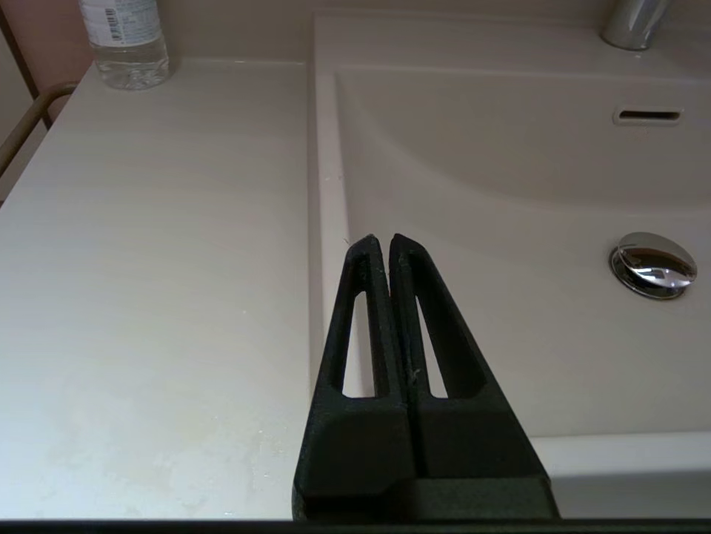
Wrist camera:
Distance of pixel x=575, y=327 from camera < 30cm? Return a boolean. false
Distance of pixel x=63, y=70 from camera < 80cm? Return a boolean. true
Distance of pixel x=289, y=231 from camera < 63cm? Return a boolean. true
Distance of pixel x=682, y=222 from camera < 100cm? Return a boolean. true
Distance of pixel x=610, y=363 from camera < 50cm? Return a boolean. true
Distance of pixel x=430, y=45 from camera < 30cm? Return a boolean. false
